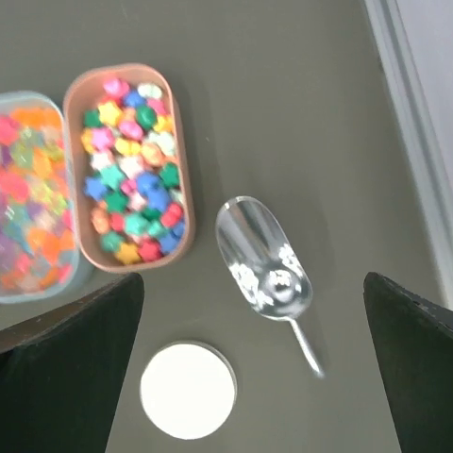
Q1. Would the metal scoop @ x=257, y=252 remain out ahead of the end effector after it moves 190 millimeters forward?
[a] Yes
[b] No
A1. [b] No

